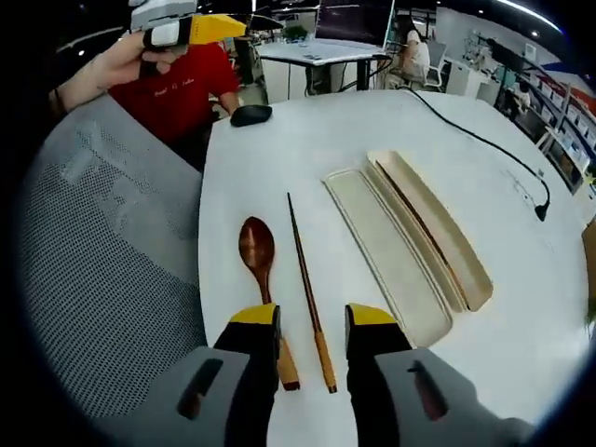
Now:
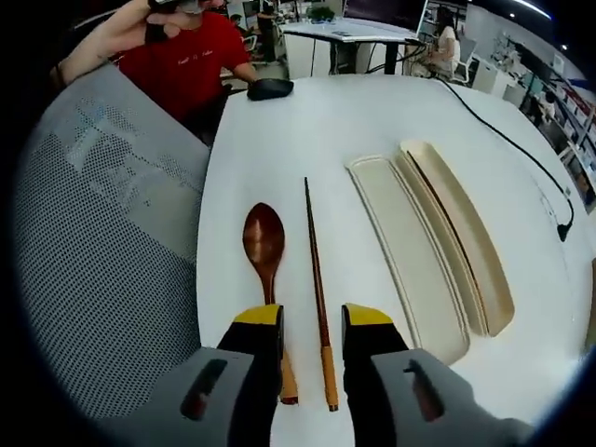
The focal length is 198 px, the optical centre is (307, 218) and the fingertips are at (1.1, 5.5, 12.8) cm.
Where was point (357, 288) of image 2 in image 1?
[341, 284]
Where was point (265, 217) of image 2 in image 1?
[257, 228]
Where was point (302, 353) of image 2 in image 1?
[298, 341]
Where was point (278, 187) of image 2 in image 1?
[265, 203]
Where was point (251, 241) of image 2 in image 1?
[246, 249]
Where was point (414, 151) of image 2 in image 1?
[382, 160]
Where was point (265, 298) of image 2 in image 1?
[262, 297]
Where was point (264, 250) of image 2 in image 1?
[258, 255]
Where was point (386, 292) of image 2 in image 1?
[368, 287]
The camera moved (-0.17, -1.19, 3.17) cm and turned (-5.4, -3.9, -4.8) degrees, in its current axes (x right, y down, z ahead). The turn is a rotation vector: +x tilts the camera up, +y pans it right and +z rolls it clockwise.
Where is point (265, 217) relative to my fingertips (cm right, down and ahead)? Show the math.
Same point in image 1: (257, 228)
Lens distortion: small
Without the rotation = (257, 228) rotated by (5.4, 3.9, 4.8) degrees = (271, 206)
Shift in y = 206 - 217 = -11 px
Pixels from centre = 206 - 218 = -12 px
Depth = (focal length * move down - pixels from centre * move ahead) / shift = (198 * (-1.19) - (-12) * 3.17) / (-11) = (-235.62 - (-38.04)) / (-11) = -197.58 / (-11) = 18.0 cm
Right of the camera = (x - centre x) * depth / focal length = (265 - 307) * 18.0 / 198 = -3.8 cm
Down from the camera = (y - centre y) * depth / focal length = (217 - 218) * 18.0 / 198 = -0.1 cm
From the fingertips = (right, down, depth) - fingertips = (-3.8, -0.1, 18.0) - (1.1, 5.5, 12.8) = (-4.9, -5.6, 5.2) cm
Between the fingers? no
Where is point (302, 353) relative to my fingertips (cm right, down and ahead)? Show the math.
Same point in image 1: (298, 341)
Lens distortion: too large to triangulate
Depth by eye ~ 13.3 cm
Right of the camera ~ -0.5 cm
Down from the camera ~ 10.9 cm
From the fingertips = (right, down, depth) - fingertips = (-0.5, 10.9, 13.3) - (1.1, 5.5, 12.8) = (-1.6, 5.4, 0.5) cm
Between the fingers? no
